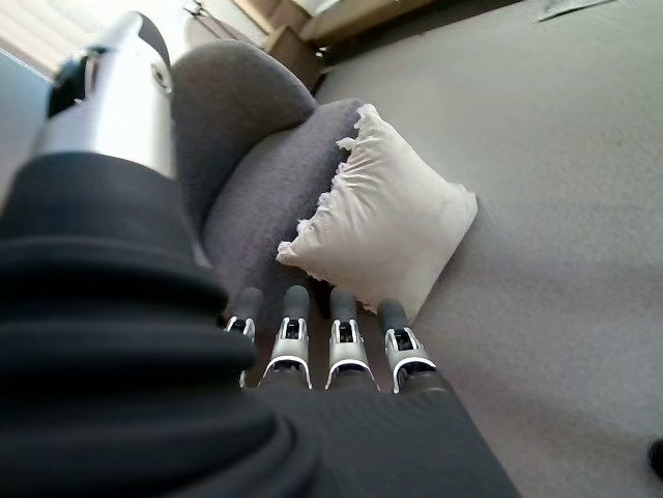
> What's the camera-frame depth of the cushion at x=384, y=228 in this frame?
0.735 meters
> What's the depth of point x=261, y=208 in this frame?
0.890 meters
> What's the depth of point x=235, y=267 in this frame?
0.838 meters
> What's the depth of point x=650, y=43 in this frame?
0.813 meters
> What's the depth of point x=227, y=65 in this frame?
1.023 meters
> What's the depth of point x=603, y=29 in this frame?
0.926 meters
